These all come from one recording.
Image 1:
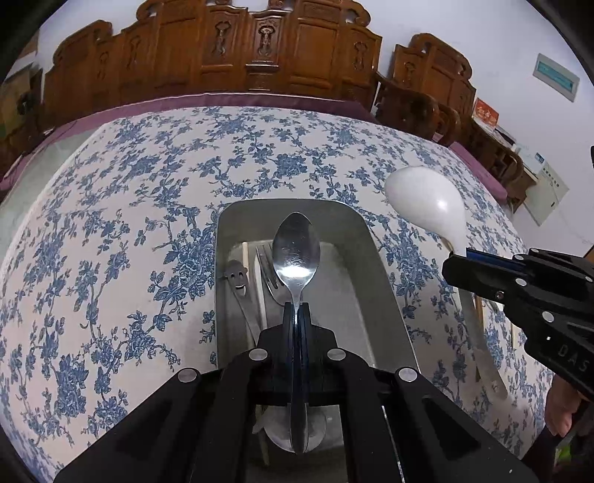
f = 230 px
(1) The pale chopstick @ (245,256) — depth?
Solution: 20.7 cm
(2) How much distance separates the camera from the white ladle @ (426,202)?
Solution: 11.4 cm
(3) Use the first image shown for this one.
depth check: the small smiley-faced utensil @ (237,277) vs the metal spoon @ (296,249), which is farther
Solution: the small smiley-faced utensil
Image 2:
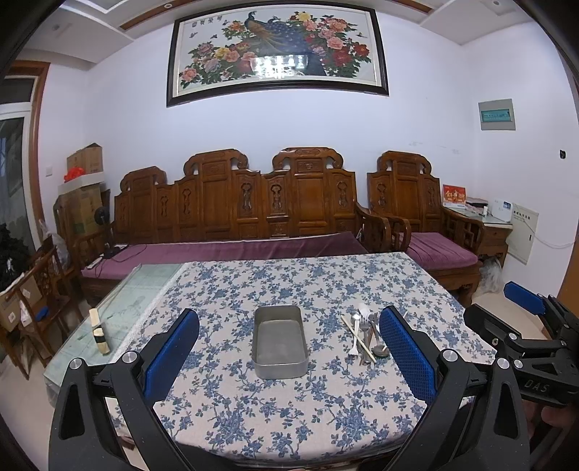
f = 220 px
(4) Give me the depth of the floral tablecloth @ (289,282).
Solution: 81.0 cm
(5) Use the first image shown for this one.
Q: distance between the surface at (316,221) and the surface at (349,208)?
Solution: 3.4 cm
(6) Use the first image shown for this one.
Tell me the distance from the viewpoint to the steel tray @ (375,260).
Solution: 17.5 cm
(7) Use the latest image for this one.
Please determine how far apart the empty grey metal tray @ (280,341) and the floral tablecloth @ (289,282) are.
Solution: 29.7 cm
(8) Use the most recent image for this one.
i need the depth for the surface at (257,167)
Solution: 158.8 cm
